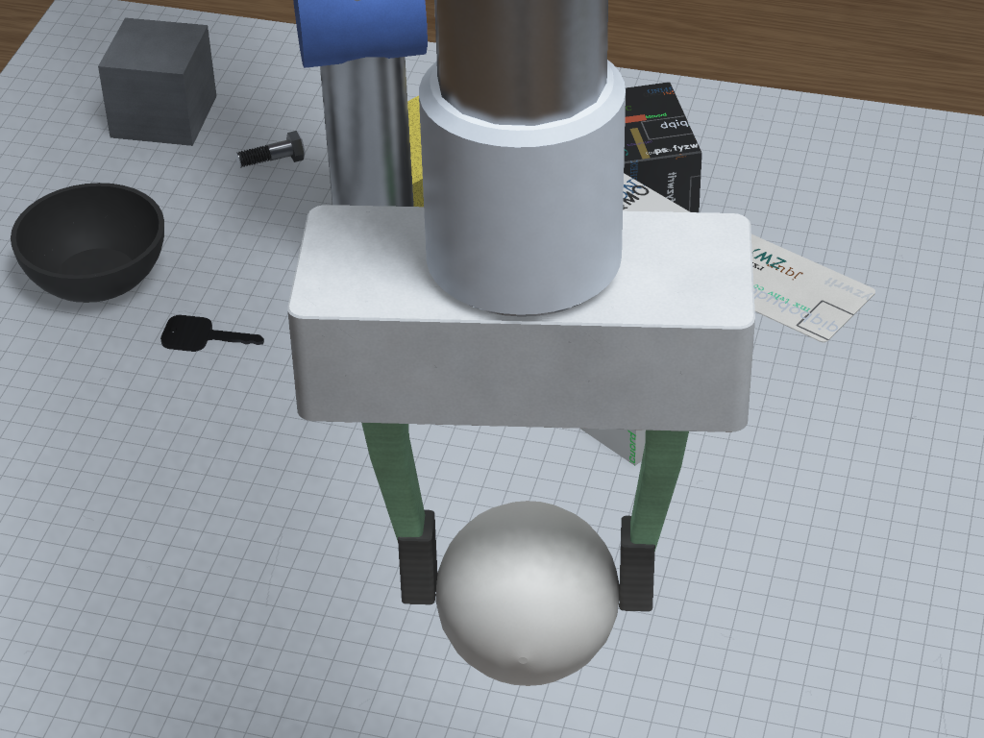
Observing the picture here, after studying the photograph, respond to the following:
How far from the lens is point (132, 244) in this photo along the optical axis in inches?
49.41

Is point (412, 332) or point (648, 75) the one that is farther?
point (648, 75)

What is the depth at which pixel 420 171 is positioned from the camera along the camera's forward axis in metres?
1.252

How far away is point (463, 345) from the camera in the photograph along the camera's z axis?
598mm

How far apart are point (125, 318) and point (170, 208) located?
0.098 meters

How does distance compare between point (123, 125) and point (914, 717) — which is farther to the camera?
point (123, 125)

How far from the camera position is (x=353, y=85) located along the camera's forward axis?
1119 millimetres

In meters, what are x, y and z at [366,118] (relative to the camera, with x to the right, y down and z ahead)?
(-0.063, -0.126, 1.132)

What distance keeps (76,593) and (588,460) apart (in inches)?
10.30

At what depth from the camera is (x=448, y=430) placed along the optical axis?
1.150 meters

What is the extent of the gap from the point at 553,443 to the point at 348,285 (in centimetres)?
54.3

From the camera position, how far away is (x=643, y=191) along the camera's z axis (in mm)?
1103

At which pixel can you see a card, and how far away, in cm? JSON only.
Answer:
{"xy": [803, 291], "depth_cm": 122.3}

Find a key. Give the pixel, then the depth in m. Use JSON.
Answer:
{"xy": [199, 333], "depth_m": 1.205}

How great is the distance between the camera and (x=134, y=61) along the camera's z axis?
1.312 metres

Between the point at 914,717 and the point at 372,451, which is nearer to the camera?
the point at 372,451

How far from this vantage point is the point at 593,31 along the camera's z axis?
1.811 ft

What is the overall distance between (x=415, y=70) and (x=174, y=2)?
1634 mm

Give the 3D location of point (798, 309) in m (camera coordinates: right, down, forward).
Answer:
(0.165, -0.032, 1.212)
